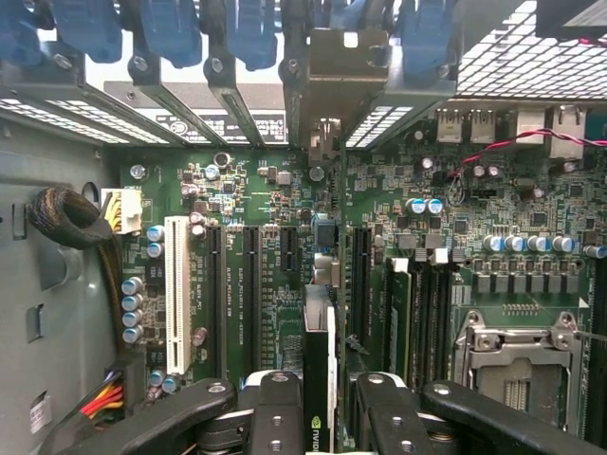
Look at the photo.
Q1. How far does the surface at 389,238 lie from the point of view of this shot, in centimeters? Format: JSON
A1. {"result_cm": 21.4}

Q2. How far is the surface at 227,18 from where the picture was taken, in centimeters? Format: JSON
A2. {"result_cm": 8.7}

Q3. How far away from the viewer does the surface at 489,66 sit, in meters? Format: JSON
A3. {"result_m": 0.135}

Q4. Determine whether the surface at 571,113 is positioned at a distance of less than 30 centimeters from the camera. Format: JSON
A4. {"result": true}

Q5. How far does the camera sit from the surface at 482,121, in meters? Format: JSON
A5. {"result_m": 0.194}

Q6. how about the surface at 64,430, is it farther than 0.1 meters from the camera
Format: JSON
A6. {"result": true}

